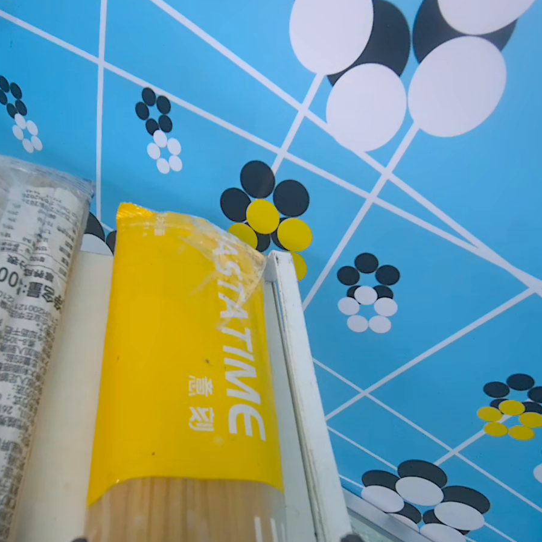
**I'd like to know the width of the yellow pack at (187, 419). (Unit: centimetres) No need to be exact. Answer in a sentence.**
From the image, the width of the yellow pack at (187, 419) is estimated at 7cm.

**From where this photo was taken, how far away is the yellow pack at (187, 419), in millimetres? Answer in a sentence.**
The distance between the lens and the yellow pack at (187, 419) is 152mm.

